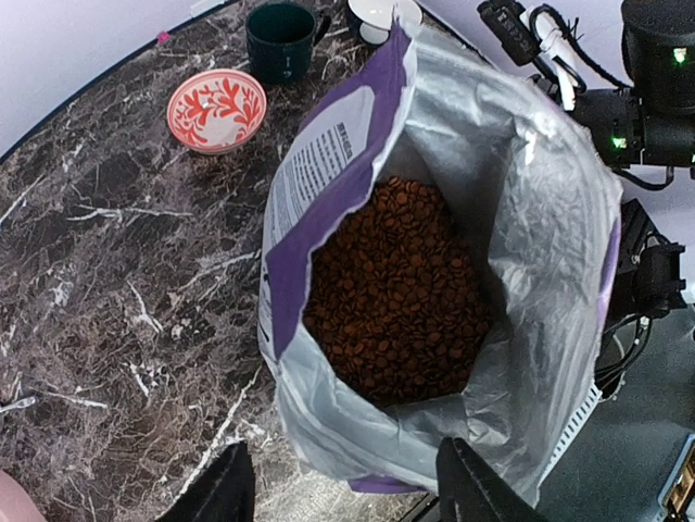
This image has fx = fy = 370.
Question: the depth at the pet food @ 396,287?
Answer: Around 25.9 cm.

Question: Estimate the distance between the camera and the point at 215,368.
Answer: Looks like 37.0 cm.

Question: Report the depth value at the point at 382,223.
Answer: Maybe 26.5 cm.

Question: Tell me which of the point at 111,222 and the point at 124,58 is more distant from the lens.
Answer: The point at 124,58 is more distant.

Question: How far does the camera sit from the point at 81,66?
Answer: Roughly 40.6 cm.

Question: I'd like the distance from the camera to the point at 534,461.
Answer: The camera is 11.9 cm from the point at 534,461.

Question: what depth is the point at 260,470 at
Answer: Maybe 8.3 cm.

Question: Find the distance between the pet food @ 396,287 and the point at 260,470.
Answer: Roughly 18.9 cm.

